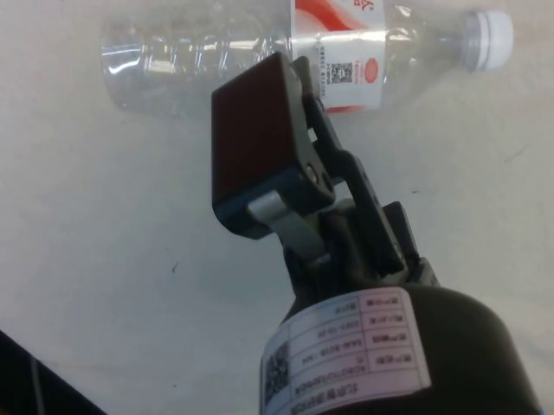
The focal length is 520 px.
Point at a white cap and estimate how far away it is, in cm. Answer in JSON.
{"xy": [497, 26], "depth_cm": 28.5}
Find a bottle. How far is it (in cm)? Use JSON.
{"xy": [377, 52], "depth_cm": 27.6}
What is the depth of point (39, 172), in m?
0.414
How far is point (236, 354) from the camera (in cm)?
57.9
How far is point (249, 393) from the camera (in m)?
0.634
